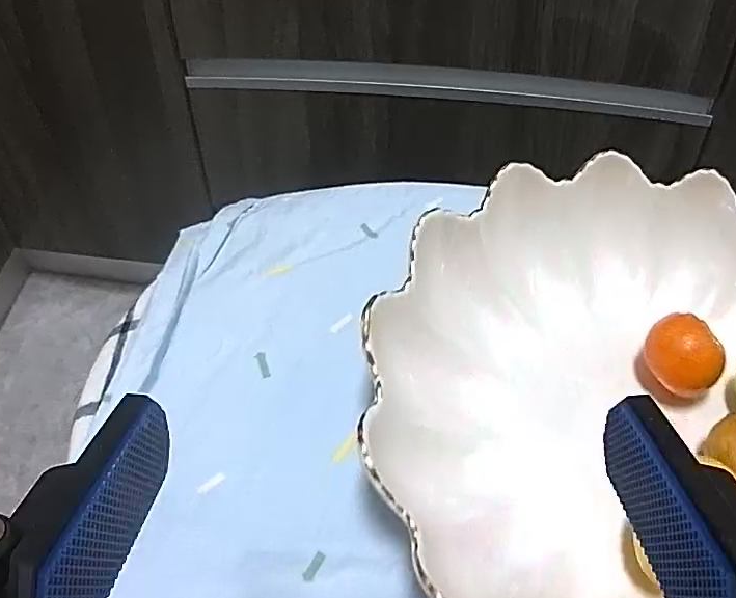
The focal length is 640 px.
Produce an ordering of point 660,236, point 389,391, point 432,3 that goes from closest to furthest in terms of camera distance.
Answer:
point 389,391 < point 660,236 < point 432,3

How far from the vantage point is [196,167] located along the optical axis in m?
0.758

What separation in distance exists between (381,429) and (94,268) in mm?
835

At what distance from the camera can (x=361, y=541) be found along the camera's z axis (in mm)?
275

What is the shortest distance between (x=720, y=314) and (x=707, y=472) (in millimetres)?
292

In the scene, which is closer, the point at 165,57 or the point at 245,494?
the point at 245,494

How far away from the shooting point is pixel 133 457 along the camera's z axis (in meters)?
0.098

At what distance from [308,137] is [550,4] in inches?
12.00

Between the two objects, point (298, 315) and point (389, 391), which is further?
point (298, 315)

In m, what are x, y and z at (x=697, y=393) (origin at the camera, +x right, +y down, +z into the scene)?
(0.163, 0.051, 0.287)

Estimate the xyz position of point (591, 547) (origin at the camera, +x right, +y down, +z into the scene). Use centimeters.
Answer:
(10.0, 11.6, 26.5)

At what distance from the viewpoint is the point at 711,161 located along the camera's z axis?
0.645 m

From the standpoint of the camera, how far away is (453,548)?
24.2 centimetres

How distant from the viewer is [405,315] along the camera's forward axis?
11.49 inches

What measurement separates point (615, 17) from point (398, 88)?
235 millimetres

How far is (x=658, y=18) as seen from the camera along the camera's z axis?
0.527m

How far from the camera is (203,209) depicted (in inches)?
32.07

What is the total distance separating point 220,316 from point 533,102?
1.399 feet

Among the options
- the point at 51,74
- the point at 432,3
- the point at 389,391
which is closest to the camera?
the point at 389,391

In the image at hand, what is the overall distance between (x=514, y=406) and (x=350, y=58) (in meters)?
0.435

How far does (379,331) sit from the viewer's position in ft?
0.899

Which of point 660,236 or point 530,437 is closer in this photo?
point 530,437

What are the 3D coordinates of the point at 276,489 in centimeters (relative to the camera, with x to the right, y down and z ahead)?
(-4.3, 9.0, 29.0)
